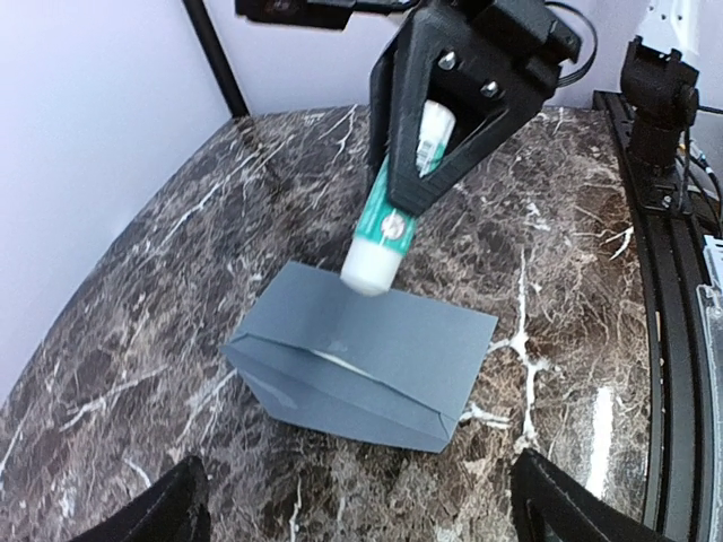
Would a stick that only spans the distance from the camera to the teal-and-white glue stick at 385,228 be long enough to touch the envelope at 380,369 from the camera?
no
If a ripple spread out evenly in all directions from the camera, which object would it pass second, the teal-and-white glue stick at 385,228 or the envelope at 380,369?
the envelope
